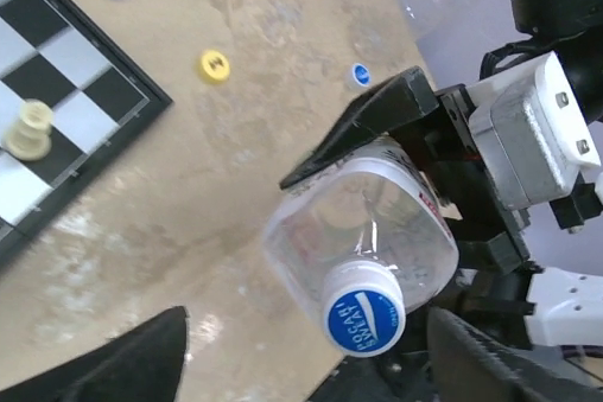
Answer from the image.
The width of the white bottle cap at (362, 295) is 2.8 centimeters.
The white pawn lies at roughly 29.4 centimeters from the camera.
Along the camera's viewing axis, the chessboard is 31.9 centimeters out.
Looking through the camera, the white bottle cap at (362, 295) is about 15.8 centimeters away.
